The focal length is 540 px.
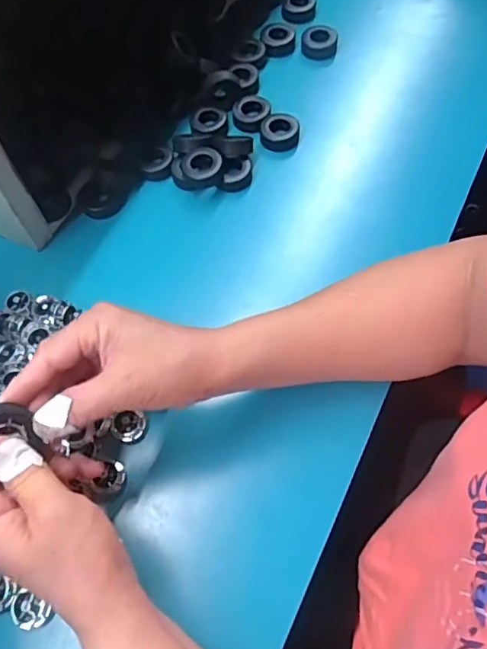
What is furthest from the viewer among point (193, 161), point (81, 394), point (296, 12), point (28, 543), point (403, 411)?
point (296, 12)

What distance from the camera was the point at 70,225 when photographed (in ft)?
1.674

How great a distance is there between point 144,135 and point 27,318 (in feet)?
0.710

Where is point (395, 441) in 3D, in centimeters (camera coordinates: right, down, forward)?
(15.8, 12.2, 57.0)

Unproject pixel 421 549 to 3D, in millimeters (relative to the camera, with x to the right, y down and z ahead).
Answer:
(114, 145, 350)

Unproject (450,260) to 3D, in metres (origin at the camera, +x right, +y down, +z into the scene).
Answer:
(0.139, -0.043, 0.375)

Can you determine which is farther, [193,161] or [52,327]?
[193,161]

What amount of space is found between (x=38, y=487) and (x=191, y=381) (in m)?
0.103

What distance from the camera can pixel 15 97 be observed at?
523 millimetres

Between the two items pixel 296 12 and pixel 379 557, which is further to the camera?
pixel 296 12

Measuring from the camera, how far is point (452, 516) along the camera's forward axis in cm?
31.1

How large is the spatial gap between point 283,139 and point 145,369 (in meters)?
0.311

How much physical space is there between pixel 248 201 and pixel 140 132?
5.05 inches

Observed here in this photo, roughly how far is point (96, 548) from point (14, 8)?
19.21 inches

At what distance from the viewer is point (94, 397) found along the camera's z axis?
0.305 metres

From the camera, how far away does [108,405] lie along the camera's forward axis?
30.6 centimetres

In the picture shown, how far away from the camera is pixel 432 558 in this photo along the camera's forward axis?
1.096 feet

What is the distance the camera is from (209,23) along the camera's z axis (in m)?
0.618

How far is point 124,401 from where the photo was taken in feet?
1.014

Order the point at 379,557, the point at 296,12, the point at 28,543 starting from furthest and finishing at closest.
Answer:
the point at 296,12
the point at 379,557
the point at 28,543

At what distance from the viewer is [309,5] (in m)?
0.632

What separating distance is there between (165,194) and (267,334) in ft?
0.754

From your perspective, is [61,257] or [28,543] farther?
[61,257]
